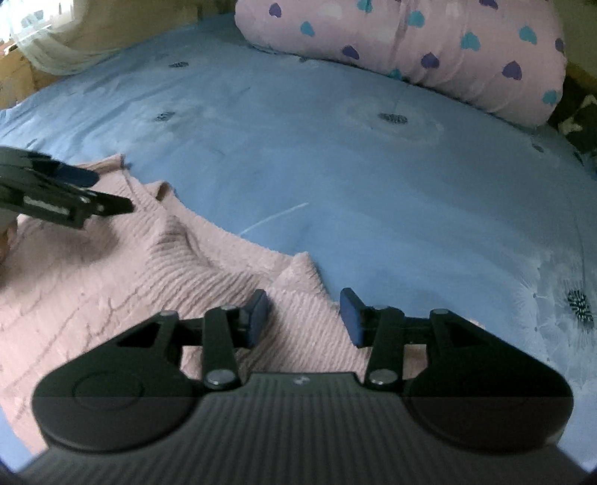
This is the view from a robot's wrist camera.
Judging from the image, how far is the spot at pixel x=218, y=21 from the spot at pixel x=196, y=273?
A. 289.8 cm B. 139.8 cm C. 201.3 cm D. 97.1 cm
B. 139.8 cm
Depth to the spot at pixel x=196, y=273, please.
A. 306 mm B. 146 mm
B. 146 mm
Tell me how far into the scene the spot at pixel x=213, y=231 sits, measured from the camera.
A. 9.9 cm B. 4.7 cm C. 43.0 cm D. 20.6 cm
D. 20.6 cm
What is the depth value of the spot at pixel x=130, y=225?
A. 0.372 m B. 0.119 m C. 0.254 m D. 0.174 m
D. 0.174 m
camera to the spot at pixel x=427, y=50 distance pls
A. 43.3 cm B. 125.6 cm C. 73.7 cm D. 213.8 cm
A. 43.3 cm
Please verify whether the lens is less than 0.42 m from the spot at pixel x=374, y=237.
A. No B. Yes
B. Yes
